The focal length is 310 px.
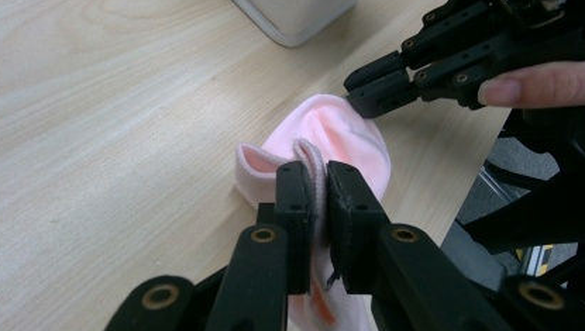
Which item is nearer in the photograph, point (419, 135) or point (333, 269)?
point (333, 269)

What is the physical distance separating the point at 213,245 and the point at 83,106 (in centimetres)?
10.0

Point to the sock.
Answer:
[323, 147]

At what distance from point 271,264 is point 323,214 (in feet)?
0.131

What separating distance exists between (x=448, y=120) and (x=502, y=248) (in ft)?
0.978

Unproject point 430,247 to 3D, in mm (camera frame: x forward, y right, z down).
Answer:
(65, 30, 17)

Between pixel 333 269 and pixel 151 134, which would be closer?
pixel 333 269

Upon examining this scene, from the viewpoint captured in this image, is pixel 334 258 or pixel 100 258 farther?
pixel 100 258

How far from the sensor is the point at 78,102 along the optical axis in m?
0.158

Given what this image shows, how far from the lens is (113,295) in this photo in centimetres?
13.9

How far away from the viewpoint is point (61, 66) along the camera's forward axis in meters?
0.160

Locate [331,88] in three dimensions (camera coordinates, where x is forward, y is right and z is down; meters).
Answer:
(0.226, 0.029, -0.057)

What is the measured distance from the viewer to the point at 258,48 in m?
0.212

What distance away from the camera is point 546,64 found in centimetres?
14.6

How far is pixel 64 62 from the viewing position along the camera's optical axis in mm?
162

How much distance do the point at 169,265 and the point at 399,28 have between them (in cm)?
26.5

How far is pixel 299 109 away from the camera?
0.635 feet

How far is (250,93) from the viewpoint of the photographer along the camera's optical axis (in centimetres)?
19.9
